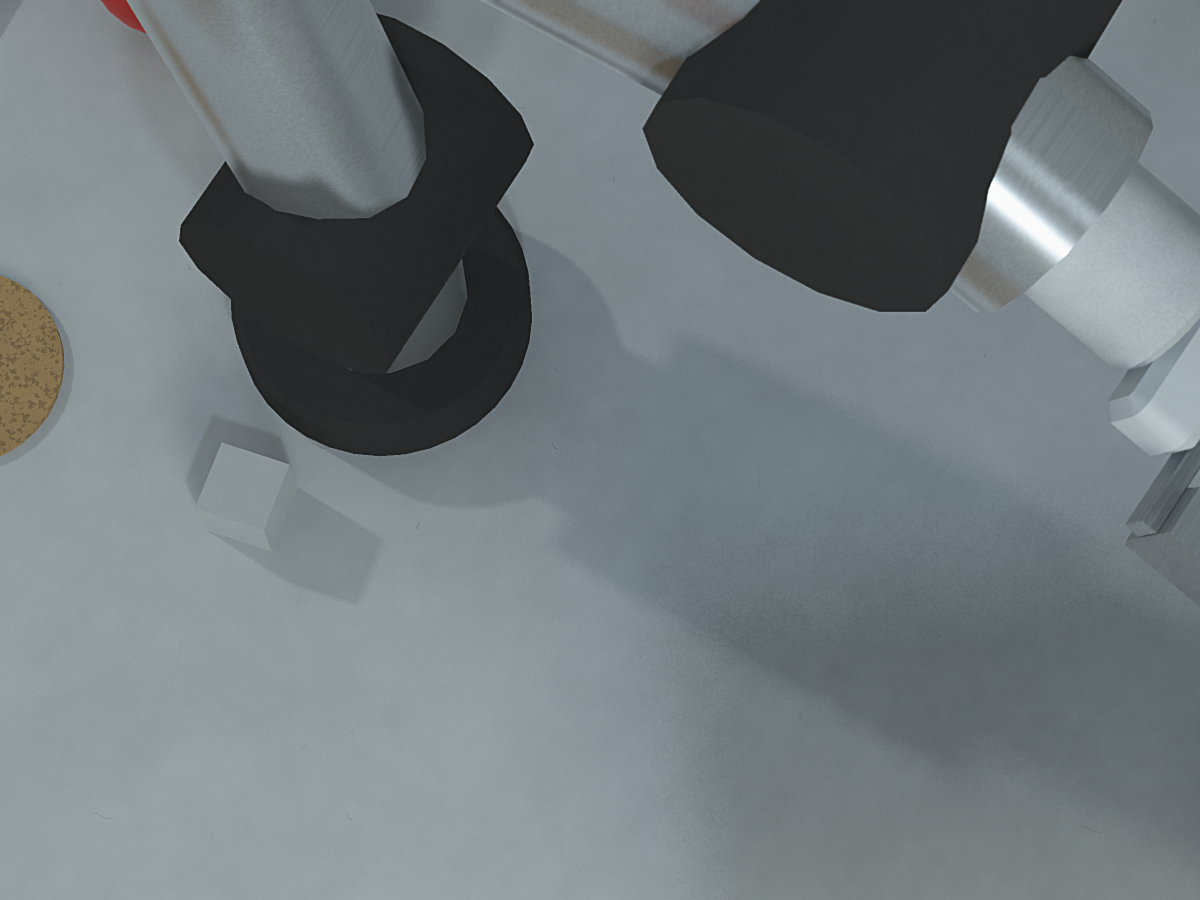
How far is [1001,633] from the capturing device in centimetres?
122.0

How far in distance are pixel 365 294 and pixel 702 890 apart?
0.30 metres

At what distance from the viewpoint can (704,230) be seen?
1283 millimetres

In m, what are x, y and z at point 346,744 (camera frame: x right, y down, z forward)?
(-0.109, 0.127, 1.207)

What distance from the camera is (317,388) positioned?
1223mm

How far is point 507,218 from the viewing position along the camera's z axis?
1286 mm

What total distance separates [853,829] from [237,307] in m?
0.35

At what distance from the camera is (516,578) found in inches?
48.44

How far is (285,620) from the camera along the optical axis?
1225 mm

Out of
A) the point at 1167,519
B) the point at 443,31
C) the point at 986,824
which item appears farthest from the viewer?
the point at 443,31

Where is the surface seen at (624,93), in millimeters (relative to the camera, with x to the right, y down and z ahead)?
(11, -166, 1306)

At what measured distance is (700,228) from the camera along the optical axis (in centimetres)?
128.4

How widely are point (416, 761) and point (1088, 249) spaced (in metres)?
0.49

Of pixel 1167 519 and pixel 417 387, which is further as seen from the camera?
pixel 417 387

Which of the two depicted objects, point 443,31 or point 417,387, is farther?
point 443,31

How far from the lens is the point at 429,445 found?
1.24m

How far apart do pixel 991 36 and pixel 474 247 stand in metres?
0.49

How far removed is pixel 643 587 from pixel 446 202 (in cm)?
21.5

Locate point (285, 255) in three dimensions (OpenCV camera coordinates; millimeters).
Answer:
(-120, -75, 1076)

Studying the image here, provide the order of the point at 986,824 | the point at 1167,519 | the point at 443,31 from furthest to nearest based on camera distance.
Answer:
the point at 443,31 → the point at 986,824 → the point at 1167,519

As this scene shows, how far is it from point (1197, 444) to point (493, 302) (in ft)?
1.52

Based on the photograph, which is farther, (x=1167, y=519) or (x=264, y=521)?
(x=264, y=521)

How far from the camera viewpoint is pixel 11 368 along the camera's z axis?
126.1cm
